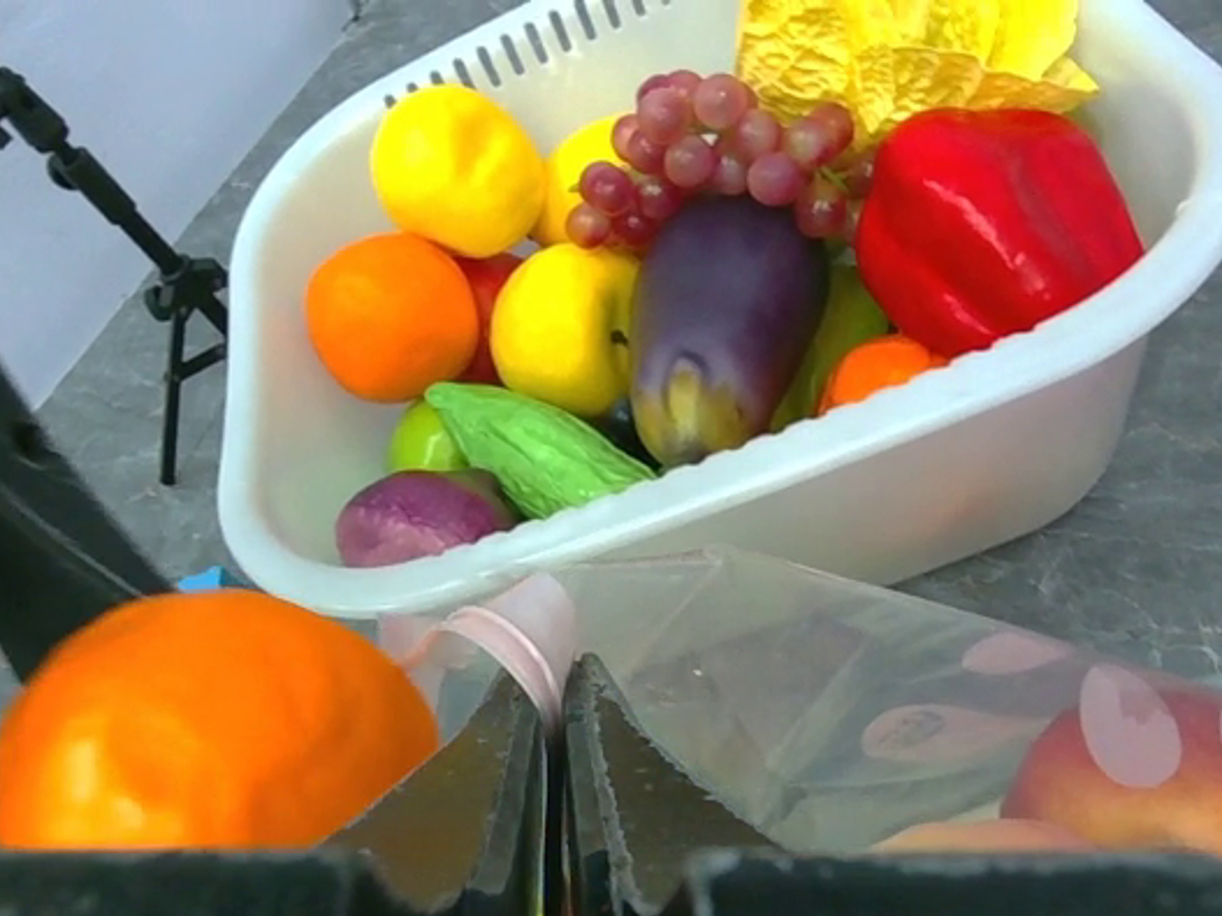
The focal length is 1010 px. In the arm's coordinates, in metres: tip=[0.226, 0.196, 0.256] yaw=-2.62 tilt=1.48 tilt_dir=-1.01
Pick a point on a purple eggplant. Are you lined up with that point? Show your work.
Purple eggplant: pixel (729, 307)
Where the gripper would land if lowered straight down: (552, 672)
Error right in the picture ≈ 0.014 m
Error up in the picture ≈ 0.197 m
Picture right, in the arm's axes = (cos(yaw), sin(yaw)) = (cos(-2.62), sin(-2.62)) = (-0.867, -0.498)
Picture up, in the arm's axes = (-sin(yaw), cos(yaw)) = (0.498, -0.867)
Move = error right × picture right + error up × picture up = 0.014 × (-0.867, -0.498) + 0.197 × (0.498, -0.867) = (0.086, -0.178) m
Target = tip + move = (0.226, 0.196) + (0.086, -0.178) = (0.312, 0.018) m
Length of the move = √(0.086² + (-0.178)²) = 0.198 m
Lined up (within 0.02 m)? 0.198 ≥ 0.02, so no
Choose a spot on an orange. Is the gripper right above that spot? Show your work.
Orange: pixel (393, 311)
Where the gripper would land if lowered straight down: (552, 672)
Error right in the picture ≈ -0.125 m
Error up in the picture ≈ 0.248 m
Picture right, in the arm's axes = (cos(yaw), sin(yaw)) = (cos(-2.62), sin(-2.62)) = (-0.867, -0.498)
Picture up, in the arm's axes = (-sin(yaw), cos(yaw)) = (0.498, -0.867)
Move = error right × picture right + error up × picture up = -0.125 × (-0.867, -0.498) + 0.248 × (0.498, -0.867) = (0.232, -0.153) m
Target = tip + move = (0.226, 0.196) + (0.232, -0.153) = (0.458, 0.043) m
Length of the move = √(0.232² + (-0.153)²) = 0.278 m
Lined up (within 0.02 m)? 0.278 ≥ 0.02, so no
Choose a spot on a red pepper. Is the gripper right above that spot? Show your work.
Red pepper: pixel (995, 237)
Where the gripper would land if lowered straight down: (552, 672)
Error right in the picture ≈ 0.097 m
Error up in the picture ≈ 0.170 m
Picture right, in the arm's axes = (cos(yaw), sin(yaw)) = (cos(-2.62), sin(-2.62)) = (-0.867, -0.498)
Picture up, in the arm's axes = (-sin(yaw), cos(yaw)) = (0.498, -0.867)
Move = error right × picture right + error up × picture up = 0.097 × (-0.867, -0.498) + 0.170 × (0.498, -0.867) = (0.001, -0.196) m
Target = tip + move = (0.226, 0.196) + (0.001, -0.196) = (0.227, 0.000) m
Length of the move = √(0.001² + (-0.196)²) = 0.196 m
Lined up (within 0.02 m)? 0.196 ≥ 0.02, so no
